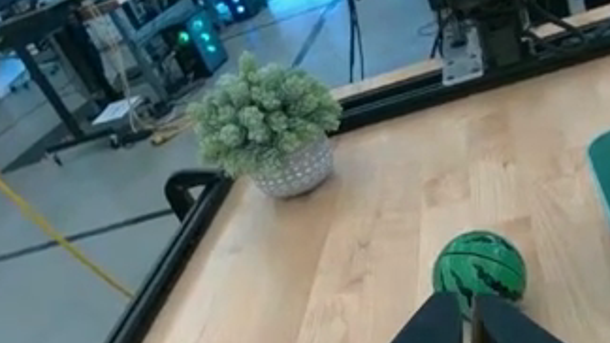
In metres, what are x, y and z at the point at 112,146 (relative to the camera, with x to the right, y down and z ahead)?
(-1.381, -0.173, 4.801)

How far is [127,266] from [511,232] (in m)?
2.619

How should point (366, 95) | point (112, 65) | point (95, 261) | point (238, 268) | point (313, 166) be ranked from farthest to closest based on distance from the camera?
point (112, 65) > point (95, 261) > point (366, 95) > point (313, 166) > point (238, 268)

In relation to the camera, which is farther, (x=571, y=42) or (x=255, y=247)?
(x=571, y=42)

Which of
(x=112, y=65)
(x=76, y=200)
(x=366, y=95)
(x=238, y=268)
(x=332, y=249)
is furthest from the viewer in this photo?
(x=112, y=65)

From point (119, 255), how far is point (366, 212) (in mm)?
2634

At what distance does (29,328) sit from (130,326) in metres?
2.479

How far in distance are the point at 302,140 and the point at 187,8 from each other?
4977mm

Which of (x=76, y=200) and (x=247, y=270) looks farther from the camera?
(x=76, y=200)

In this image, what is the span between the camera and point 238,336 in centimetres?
50.2

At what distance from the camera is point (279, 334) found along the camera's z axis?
0.478 metres

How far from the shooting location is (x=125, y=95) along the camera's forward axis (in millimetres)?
5106

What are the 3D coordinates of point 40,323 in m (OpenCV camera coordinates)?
(-1.098, 0.647, 2.750)

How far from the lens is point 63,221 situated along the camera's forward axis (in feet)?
12.369

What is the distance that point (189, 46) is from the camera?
5355mm

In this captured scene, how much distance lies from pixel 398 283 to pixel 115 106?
4707mm

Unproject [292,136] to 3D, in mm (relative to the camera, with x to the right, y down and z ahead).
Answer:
(-10, -34, 620)

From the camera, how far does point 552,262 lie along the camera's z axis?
0.411 meters

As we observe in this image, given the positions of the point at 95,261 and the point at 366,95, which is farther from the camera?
the point at 95,261

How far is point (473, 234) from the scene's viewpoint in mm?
382

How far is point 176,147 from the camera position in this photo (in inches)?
163.09

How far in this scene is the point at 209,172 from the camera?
0.763m

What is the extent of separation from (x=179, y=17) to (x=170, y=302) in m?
4.949
